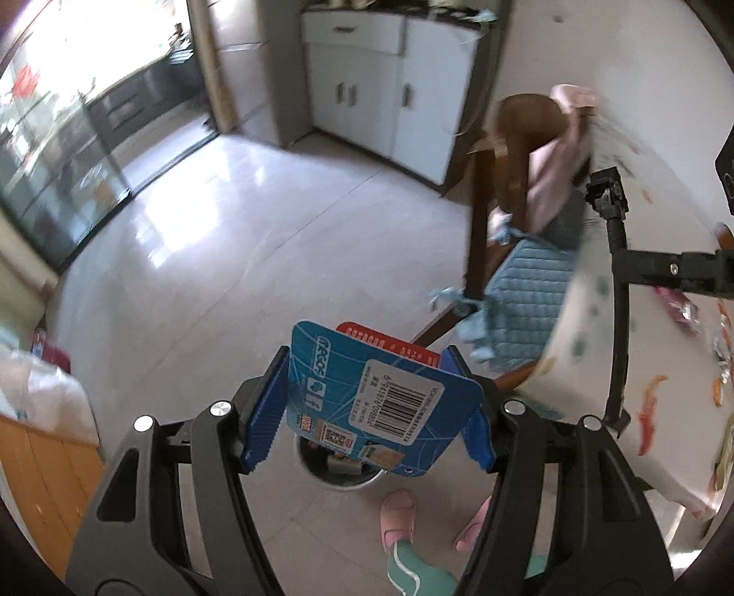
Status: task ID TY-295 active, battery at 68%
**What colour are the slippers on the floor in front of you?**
Pink

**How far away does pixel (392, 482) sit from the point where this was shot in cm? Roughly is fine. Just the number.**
71

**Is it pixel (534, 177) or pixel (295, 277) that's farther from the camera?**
pixel (295, 277)

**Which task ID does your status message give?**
TY-295

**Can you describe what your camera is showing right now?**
My gripper is holding a package with a barcode label above a round bin on a tiled floor, with a chair and a covered table to the right and cabinets in the background.

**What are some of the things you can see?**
Package, bin, chair, table, cabinets, slippers

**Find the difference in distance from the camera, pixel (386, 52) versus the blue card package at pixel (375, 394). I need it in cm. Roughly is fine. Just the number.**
80

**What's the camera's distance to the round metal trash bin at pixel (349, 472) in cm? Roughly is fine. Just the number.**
59

